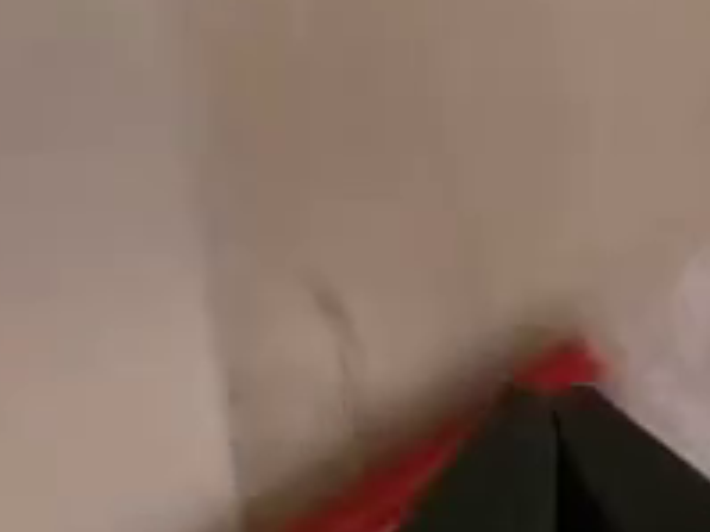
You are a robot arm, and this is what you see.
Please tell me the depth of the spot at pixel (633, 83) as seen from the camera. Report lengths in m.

Approximately 0.135 m

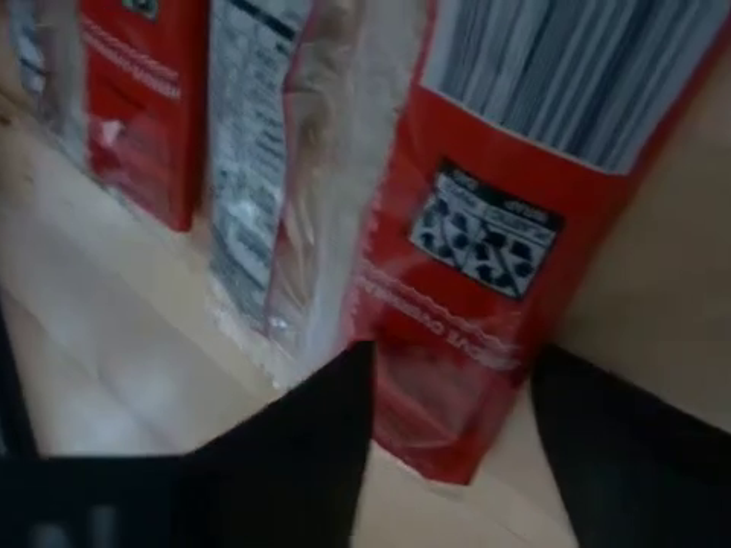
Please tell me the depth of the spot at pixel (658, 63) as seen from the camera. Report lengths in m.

Approximately 0.059 m

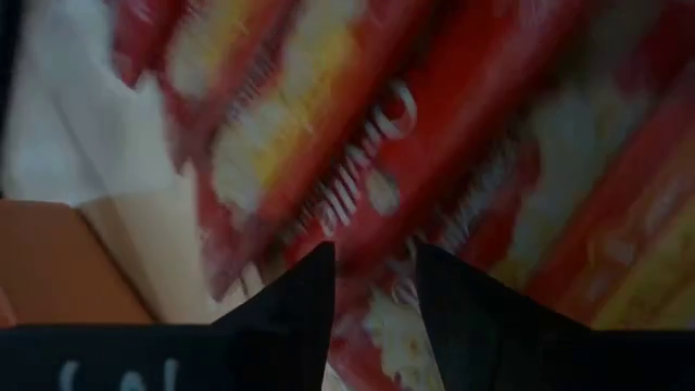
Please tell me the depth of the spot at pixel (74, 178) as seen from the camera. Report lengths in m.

Approximately 0.340 m

